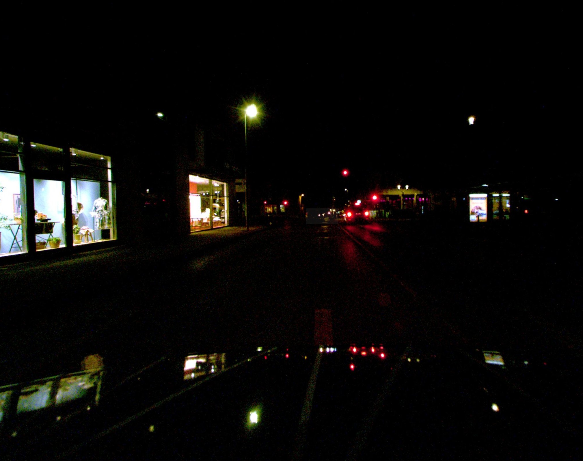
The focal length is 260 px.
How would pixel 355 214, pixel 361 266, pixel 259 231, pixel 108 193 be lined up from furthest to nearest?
pixel 355 214 > pixel 259 231 > pixel 108 193 > pixel 361 266

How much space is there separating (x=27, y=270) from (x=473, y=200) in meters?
21.0

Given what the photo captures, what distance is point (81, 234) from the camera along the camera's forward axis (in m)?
10.2

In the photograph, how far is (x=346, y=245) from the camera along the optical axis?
1152cm

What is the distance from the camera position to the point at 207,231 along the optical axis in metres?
18.5

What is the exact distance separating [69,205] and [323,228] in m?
15.3

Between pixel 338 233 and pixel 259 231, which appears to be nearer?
pixel 338 233

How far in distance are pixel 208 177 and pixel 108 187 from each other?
7.81m

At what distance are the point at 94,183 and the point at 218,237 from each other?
20.3 feet

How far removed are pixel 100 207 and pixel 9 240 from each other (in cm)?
261

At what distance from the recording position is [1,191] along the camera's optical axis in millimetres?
8127

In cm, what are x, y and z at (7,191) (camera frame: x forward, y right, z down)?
(858, -802, -116)

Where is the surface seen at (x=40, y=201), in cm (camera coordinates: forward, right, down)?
(942, -788, -99)

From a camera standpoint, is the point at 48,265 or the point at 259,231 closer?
the point at 48,265

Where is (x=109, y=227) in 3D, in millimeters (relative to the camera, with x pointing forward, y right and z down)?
(11123, -6873, -149)

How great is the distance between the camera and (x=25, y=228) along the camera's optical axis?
8224 millimetres

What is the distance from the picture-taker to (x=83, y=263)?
8763mm

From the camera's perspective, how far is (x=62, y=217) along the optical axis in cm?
921

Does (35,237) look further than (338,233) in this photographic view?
No

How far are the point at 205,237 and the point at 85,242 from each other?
215 inches

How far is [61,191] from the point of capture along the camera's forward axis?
32.9 feet

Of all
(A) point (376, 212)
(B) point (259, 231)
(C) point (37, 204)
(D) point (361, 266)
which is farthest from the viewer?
(A) point (376, 212)

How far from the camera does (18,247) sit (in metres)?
8.85
